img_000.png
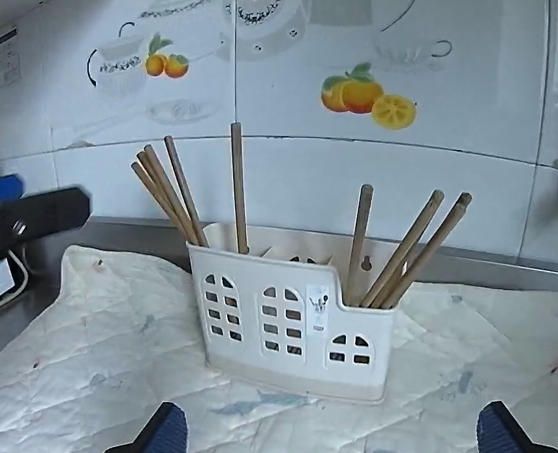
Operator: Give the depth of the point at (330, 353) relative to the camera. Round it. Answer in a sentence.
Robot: The range from the camera to the point at (330, 353) is 34 cm.
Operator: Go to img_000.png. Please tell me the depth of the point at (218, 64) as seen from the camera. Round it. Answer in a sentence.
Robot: Seen from the camera, the point at (218, 64) lies at a depth of 44 cm.
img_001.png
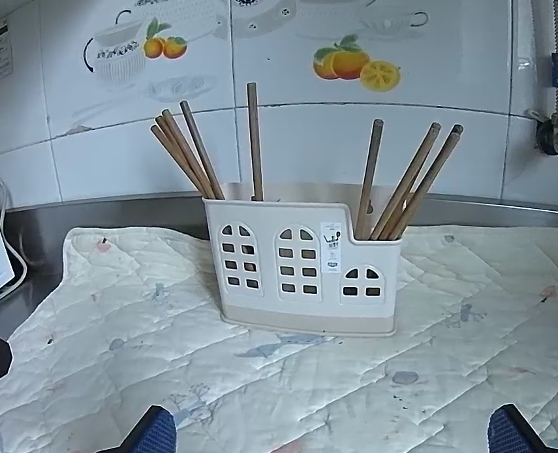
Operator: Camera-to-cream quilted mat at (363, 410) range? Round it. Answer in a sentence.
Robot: In camera coordinates, the cream quilted mat at (363, 410) has a depth of 30 cm.
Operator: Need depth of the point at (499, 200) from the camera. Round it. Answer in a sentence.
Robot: The point at (499, 200) is at a depth of 44 cm.
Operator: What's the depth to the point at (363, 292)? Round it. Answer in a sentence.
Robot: The scene depth at the point at (363, 292) is 38 cm.
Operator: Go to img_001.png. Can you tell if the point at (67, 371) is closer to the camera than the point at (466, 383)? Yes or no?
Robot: no
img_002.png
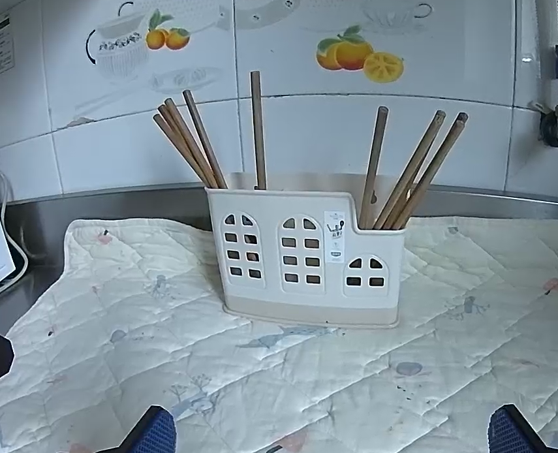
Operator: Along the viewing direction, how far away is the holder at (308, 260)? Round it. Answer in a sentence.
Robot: From where the picture was taken, the holder at (308, 260) is about 38 cm away.
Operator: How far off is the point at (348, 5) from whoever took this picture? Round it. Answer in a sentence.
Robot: In this image, the depth of the point at (348, 5) is roughly 41 cm.
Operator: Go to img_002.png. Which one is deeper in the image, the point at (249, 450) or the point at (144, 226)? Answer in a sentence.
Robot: Comparing the point at (144, 226) with the point at (249, 450), the object at greater depth is the point at (144, 226).
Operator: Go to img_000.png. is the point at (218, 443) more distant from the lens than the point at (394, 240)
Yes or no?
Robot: no
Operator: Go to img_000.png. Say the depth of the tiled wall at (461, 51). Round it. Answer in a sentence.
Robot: The distance between the camera and the tiled wall at (461, 51) comes out to 35 cm.
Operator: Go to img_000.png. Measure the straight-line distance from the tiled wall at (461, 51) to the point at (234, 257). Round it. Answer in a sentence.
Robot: Going straight from the tiled wall at (461, 51) to the point at (234, 257) covers 30 cm.
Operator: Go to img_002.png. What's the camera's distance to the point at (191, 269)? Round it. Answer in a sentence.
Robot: The point at (191, 269) is at a depth of 54 cm.
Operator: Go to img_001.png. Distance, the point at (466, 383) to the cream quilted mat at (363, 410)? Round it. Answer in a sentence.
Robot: distance from the point at (466, 383) to the cream quilted mat at (363, 410) is roughly 10 cm
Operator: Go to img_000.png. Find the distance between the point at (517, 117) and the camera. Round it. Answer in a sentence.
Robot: Looking through the camera, the point at (517, 117) is about 35 cm away.
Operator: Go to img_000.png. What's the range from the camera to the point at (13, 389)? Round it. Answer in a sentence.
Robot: From where the picture was taken, the point at (13, 389) is about 36 cm away.
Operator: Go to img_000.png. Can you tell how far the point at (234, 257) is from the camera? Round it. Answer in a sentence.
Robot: Along the camera's viewing axis, the point at (234, 257) is 34 cm out.
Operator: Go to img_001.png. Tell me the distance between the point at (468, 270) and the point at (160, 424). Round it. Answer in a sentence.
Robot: The estimated distance from the point at (160, 424) to the point at (468, 270) is 43 cm.
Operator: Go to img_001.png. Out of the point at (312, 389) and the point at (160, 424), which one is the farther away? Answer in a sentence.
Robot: Comparing the point at (160, 424) and the point at (312, 389), the more distant object is the point at (312, 389).
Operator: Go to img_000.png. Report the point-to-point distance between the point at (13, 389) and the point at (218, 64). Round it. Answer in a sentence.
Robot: As the crow flies, the point at (13, 389) to the point at (218, 64) is 44 cm.
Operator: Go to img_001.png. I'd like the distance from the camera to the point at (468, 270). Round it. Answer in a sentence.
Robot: Looking through the camera, the point at (468, 270) is about 44 cm away.
